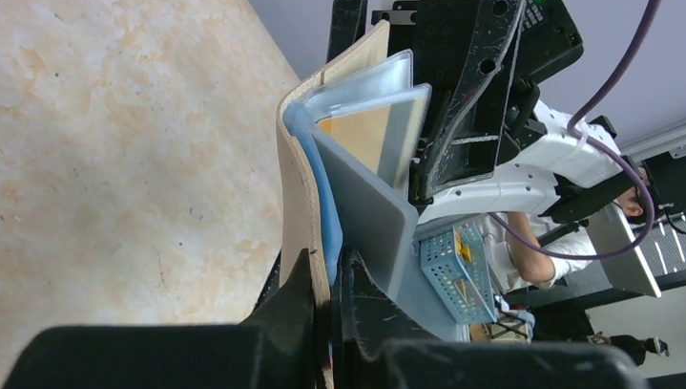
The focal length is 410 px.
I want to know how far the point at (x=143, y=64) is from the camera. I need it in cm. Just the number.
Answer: 40.3
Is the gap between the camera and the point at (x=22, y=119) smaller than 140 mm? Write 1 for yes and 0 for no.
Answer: 0
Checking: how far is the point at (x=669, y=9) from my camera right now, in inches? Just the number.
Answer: 24.6
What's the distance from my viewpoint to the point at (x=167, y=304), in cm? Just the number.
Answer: 32.2
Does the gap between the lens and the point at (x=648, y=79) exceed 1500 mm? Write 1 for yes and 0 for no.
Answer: 0
